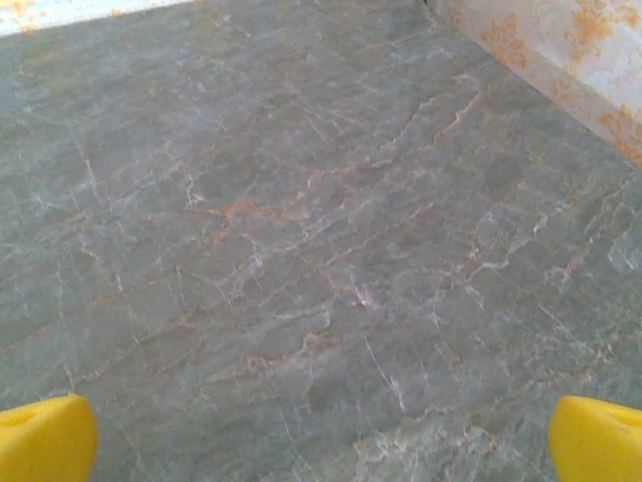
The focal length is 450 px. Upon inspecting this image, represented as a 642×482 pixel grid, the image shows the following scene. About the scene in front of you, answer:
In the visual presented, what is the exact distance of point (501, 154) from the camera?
247 millimetres

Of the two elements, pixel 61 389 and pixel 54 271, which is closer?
pixel 61 389

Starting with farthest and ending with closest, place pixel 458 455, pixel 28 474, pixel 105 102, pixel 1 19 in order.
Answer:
pixel 1 19 → pixel 105 102 → pixel 458 455 → pixel 28 474

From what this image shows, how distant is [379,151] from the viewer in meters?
0.252

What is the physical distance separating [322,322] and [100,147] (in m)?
0.174

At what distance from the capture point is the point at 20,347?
0.582 ft

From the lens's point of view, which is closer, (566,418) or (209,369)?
(566,418)

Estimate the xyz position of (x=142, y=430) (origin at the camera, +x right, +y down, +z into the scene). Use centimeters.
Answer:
(-6.2, 6.6, 15.5)

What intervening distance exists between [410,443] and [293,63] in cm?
25.9

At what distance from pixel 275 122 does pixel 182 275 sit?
0.118m

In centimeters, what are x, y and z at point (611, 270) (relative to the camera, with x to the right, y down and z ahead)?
(12.6, 1.3, 19.4)

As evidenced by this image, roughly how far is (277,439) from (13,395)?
10.0 cm

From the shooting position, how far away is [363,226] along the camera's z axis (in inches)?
8.46

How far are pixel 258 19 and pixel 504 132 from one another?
0.222 m

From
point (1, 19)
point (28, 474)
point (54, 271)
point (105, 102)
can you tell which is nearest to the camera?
point (28, 474)

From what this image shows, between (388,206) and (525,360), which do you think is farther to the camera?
(388,206)

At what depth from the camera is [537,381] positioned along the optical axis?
163 millimetres

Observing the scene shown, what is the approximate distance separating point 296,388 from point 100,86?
25.5 cm

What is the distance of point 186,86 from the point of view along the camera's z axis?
301 mm

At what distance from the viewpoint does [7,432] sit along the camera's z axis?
7.3cm

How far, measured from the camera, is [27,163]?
0.253m

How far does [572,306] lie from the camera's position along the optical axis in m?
0.183

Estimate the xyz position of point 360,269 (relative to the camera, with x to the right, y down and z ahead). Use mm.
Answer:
(17, 12, 198)
